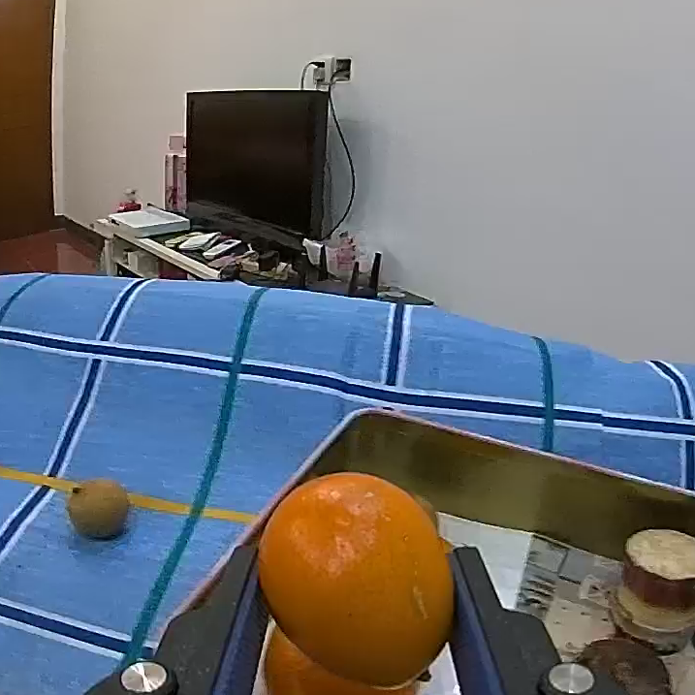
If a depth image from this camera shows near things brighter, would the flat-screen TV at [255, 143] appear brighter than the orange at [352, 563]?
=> No.
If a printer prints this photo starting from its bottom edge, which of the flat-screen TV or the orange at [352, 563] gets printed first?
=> The orange.
